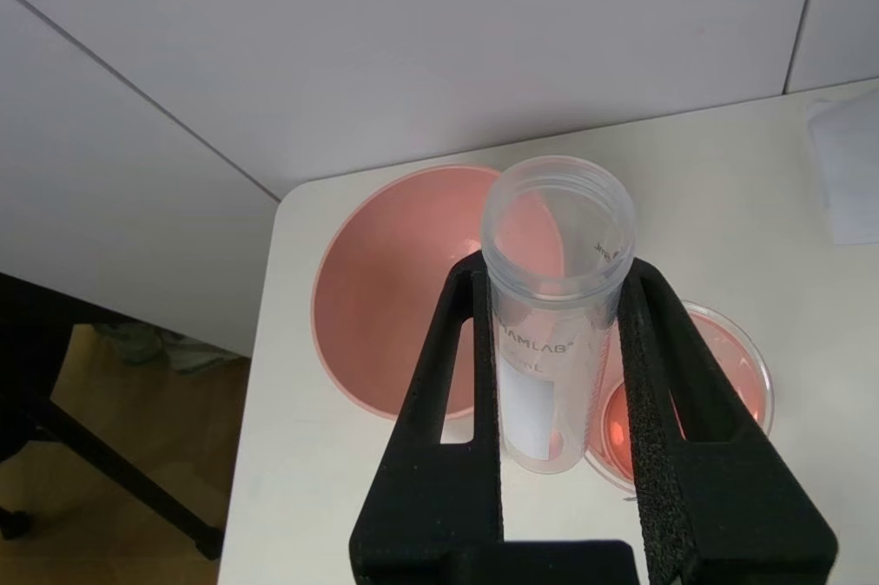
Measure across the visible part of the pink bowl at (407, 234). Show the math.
Physical size ≈ 14.0 cm
Edges: (336, 383), (444, 166)
Size in the image = sqrt((444 - 336)^2 + (383 - 166)^2) = 242 px
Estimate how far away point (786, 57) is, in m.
0.342
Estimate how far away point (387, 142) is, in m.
0.413
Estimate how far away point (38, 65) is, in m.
0.330
